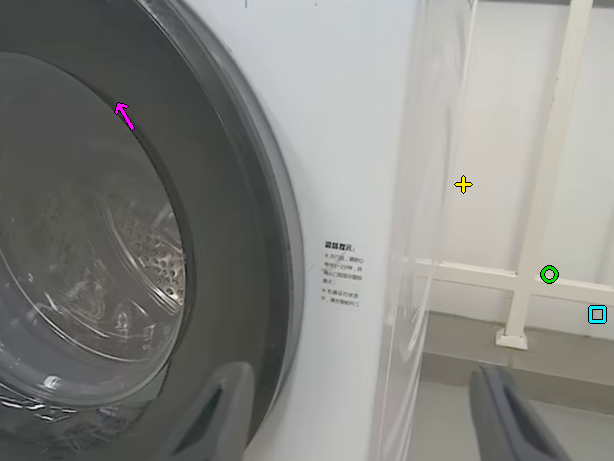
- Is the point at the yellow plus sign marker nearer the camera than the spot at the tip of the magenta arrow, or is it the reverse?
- The spot at the tip of the magenta arrow
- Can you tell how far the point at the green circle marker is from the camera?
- 124.5 cm
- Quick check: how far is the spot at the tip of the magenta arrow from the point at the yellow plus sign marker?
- 98.2 cm
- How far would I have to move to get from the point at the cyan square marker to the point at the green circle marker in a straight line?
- 17.7 cm
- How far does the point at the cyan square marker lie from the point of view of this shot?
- 128.2 cm
